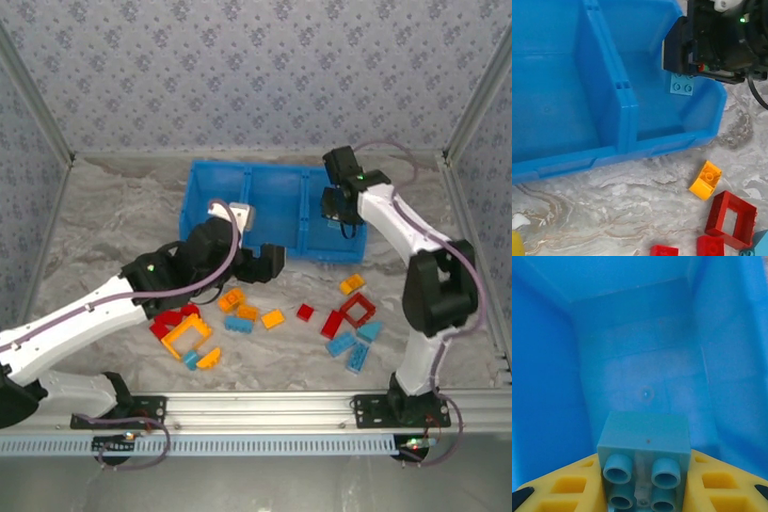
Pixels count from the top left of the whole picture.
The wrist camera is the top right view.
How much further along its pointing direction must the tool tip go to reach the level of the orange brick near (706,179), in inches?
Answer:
Around 11.2 inches.
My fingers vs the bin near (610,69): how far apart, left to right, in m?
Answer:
0.050 metres to the left.
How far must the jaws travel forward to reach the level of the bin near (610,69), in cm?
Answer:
Around 27.6 centimetres.
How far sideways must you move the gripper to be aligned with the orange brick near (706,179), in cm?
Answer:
8.6 centimetres to the right.
